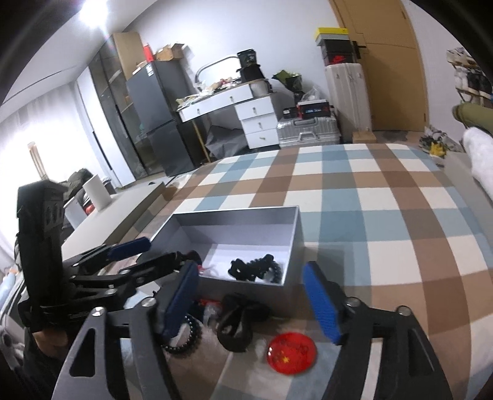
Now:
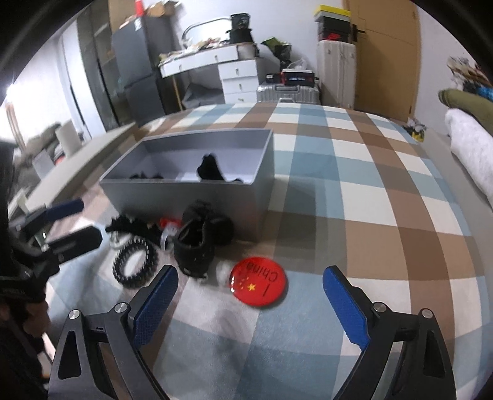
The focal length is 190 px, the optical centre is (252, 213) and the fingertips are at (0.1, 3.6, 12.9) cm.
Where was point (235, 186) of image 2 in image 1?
[268, 286]
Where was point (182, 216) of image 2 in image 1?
[222, 300]
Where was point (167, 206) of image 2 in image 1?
[207, 292]
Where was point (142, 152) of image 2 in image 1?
[174, 225]
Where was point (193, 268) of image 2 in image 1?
[234, 345]
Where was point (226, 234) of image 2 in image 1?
[262, 316]
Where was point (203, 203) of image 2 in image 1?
[240, 295]
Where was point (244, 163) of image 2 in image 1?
[275, 237]
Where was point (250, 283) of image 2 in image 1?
[284, 356]
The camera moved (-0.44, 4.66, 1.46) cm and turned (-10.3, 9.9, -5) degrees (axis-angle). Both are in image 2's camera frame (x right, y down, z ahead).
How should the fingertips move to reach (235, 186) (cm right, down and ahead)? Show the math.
In image 1: (268, 286)
Lens distortion: too large to triangulate
Depth ~ 12.7 cm
Right of the camera = (x - centre x) * depth / focal length = (235 - 252) * 12.7 / 190 = -1.1 cm
Down from the camera = (y - centre y) * depth / focal length = (186 - 213) * 12.7 / 190 = -1.8 cm
From the fingertips = (right, down, depth) - fingertips = (-1.1, -1.8, 12.7) - (0.1, 3.6, 12.9) = (-1.2, -5.4, -0.2) cm
Between the fingers? no
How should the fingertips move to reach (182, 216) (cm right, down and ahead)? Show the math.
In image 1: (222, 300)
Lens distortion: too large to triangulate
Depth ~ 16.3 cm
Right of the camera ~ -6.3 cm
Down from the camera ~ 0.2 cm
From the fingertips = (right, down, depth) - fingertips = (-6.3, 0.2, 16.3) - (0.1, 3.6, 12.9) = (-6.4, -3.4, 3.4) cm
Between the fingers? no
